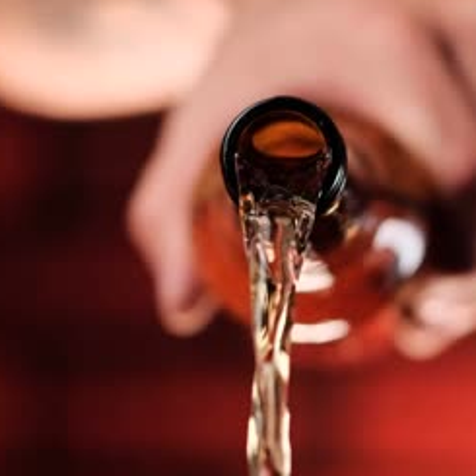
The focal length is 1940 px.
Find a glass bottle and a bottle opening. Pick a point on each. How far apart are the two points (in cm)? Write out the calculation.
Glass bottle: pixel (340, 232), depth ~ 50.5 cm
Bottle opening: pixel (284, 154), depth ~ 47.8 cm
Difference in the image plane ~ 2.4 cm
Depth difference = 50.5 - 47.8 = 2.7 cm
Distance = sqrt(difference in the image plane**2 + depth difference**2) = sqrt(2.4**2 + 2.7**2) = 3.6 cm
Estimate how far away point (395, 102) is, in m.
0.605
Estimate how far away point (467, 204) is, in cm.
61.0
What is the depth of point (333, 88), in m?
0.599
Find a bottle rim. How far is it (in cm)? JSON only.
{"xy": [313, 119], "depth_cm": 45.9}
